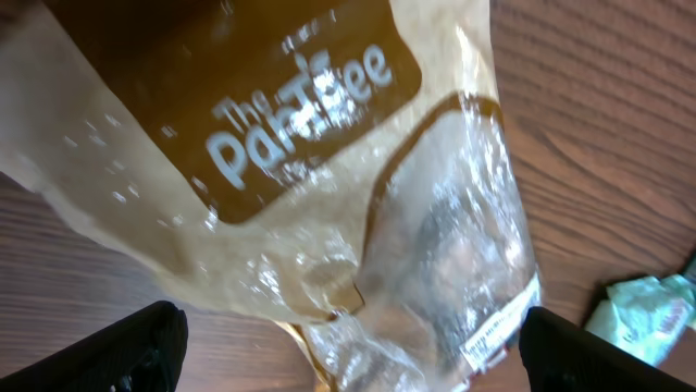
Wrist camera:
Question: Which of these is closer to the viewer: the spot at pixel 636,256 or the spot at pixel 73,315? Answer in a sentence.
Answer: The spot at pixel 73,315 is nearer the lens.

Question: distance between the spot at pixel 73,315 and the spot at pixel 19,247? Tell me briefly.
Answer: Somewhere around 3.3 cm.

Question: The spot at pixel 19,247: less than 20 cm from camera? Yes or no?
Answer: yes

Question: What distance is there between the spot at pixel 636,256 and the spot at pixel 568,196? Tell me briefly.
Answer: Looks like 9.4 cm.

